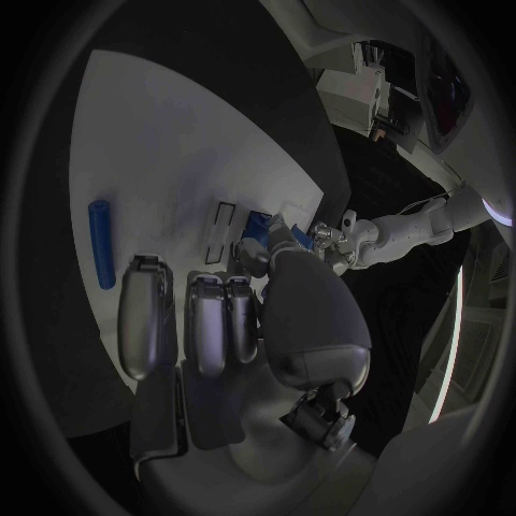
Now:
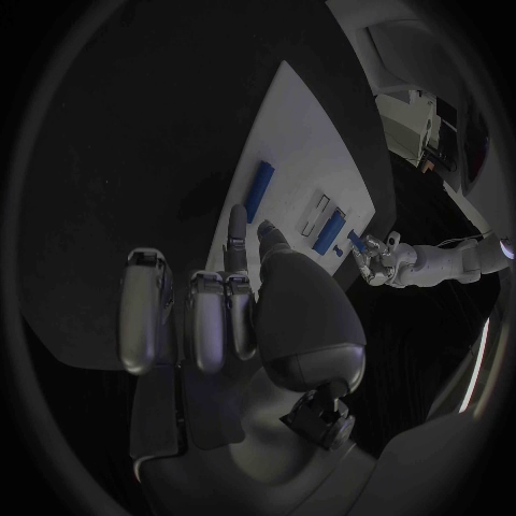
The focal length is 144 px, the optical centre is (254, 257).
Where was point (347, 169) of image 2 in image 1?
[263, 152]
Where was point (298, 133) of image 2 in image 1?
[146, 133]
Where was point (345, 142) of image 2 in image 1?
[248, 114]
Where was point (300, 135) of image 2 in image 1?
[151, 134]
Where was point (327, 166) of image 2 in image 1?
[220, 158]
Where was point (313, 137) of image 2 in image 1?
[177, 125]
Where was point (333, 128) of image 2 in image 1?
[217, 99]
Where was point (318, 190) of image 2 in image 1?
[217, 197]
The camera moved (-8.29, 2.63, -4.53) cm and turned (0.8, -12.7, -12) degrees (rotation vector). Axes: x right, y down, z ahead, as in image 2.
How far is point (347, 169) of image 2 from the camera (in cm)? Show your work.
Match in image 1: (263, 152)
Lens distortion: too large to triangulate
Depth ≈ 17.6 cm
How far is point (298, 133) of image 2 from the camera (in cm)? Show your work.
Match in image 1: (146, 133)
Lens distortion: too large to triangulate
Depth ≈ 12.1 cm
